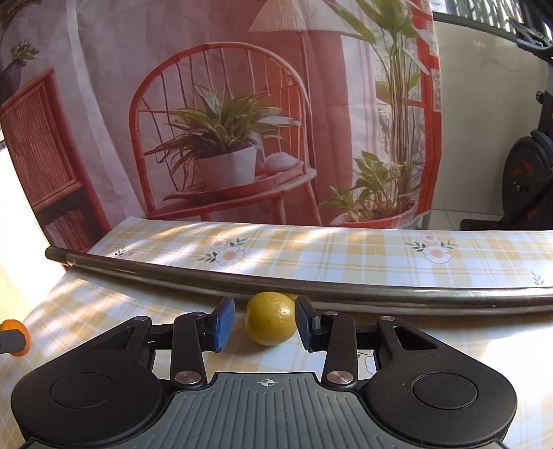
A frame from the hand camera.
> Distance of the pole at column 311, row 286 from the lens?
Looks like 23.1 centimetres.
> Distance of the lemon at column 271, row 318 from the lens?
Looks like 20.2 centimetres.
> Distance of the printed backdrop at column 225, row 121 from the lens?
Looks like 51.2 centimetres.
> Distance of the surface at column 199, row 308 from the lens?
Looks like 27.0 centimetres.
